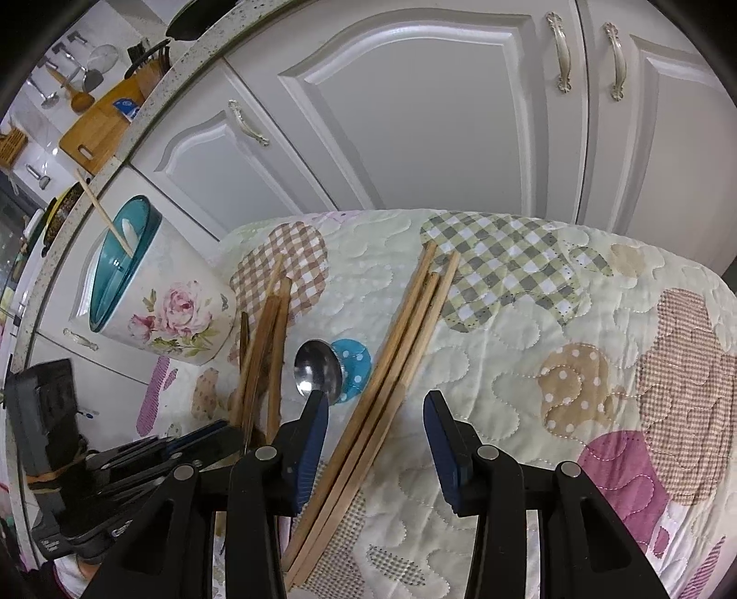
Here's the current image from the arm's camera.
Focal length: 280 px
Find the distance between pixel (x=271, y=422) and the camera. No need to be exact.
18 cm.

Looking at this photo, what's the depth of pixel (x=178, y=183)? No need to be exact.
51 cm.

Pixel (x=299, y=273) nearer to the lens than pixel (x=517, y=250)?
Nope.

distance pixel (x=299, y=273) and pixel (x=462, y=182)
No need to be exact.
31 cm.

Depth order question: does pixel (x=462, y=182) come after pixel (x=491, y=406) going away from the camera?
Yep.

